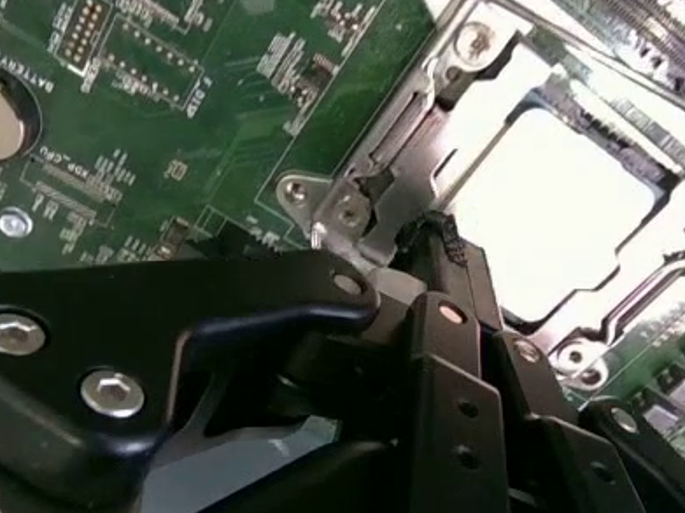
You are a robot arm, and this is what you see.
The spot at [349, 450] or the cpu at [554, 186], which one's closer?
Answer:
spot at [349, 450]
Answer this for the image: the spot at [424, 267] closer to the camera than the spot at [109, 274]?
Answer:
No
How far back from the lens is the spot at [86, 331] in millimeters? Digits only.
Answer:
82
Find the depth of the spot at [682, 79]. (Unit: millimeters) Digits only.
Answer:
146
